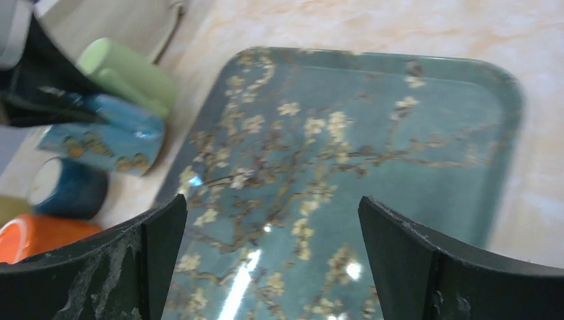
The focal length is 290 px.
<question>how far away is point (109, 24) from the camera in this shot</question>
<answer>409 millimeters</answer>
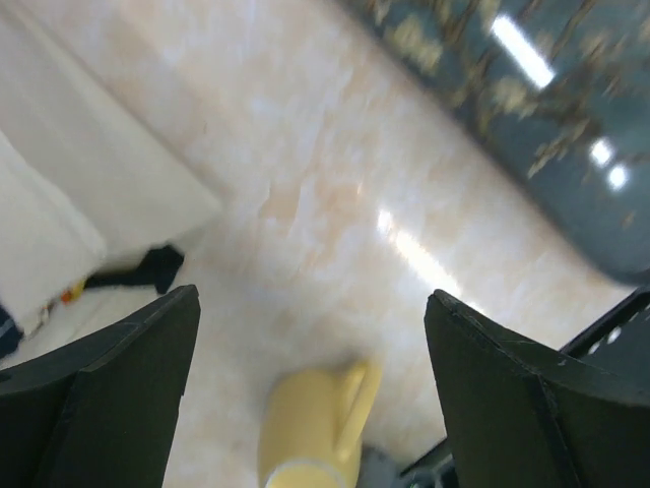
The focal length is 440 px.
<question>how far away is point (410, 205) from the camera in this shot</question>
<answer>349 millimeters</answer>
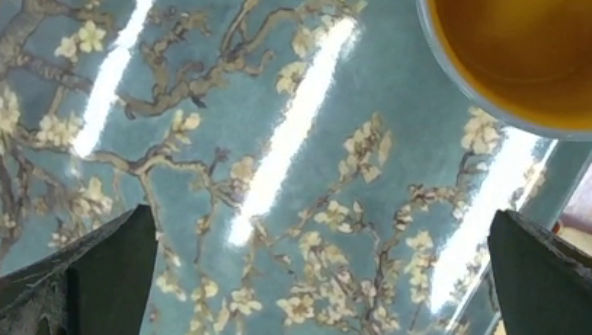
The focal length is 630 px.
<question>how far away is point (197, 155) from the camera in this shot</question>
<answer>309 millimeters</answer>
